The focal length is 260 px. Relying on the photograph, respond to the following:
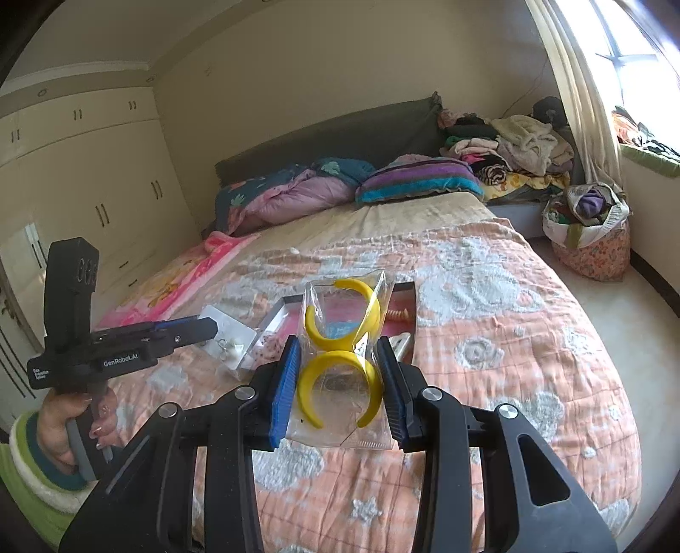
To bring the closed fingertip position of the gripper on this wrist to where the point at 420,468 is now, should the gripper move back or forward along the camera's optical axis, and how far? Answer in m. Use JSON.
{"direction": "forward", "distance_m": 0.092}

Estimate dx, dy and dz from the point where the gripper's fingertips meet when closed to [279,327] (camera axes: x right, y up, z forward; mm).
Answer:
(-129, -69, 422)

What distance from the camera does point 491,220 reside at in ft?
2.25

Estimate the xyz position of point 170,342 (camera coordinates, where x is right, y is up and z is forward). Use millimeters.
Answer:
(-127, -48, 165)

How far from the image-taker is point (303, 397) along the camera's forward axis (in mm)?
105

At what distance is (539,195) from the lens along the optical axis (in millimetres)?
1205

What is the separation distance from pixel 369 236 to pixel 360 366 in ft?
2.69

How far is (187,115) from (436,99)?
2.56 metres

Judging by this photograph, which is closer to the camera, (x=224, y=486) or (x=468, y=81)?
(x=224, y=486)

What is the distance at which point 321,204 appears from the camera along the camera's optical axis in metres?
1.45

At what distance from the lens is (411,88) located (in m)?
1.71

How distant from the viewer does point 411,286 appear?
493 millimetres

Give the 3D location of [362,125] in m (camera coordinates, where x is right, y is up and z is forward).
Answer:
(0.200, 1.241, 1.851)

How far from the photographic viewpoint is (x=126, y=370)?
0.12 meters

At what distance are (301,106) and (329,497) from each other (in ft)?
8.41

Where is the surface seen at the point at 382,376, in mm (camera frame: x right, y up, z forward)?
(18, -40, 101)

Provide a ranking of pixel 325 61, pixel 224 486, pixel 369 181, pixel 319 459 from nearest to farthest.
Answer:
pixel 224 486
pixel 319 459
pixel 369 181
pixel 325 61

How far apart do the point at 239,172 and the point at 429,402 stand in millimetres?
2601

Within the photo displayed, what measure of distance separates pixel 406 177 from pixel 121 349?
4.197 ft

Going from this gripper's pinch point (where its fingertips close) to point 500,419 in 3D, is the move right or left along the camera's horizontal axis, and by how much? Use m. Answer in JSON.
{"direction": "right", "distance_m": 0.049}

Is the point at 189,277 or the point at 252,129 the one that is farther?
the point at 252,129

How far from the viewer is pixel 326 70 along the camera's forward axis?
70.36 inches

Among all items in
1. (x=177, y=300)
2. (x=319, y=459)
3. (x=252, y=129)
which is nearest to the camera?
(x=319, y=459)

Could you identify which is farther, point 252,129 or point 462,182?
point 252,129

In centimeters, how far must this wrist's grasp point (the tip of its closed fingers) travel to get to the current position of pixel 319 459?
23.3

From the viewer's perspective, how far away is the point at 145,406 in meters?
0.40

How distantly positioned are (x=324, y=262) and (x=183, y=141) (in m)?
2.74
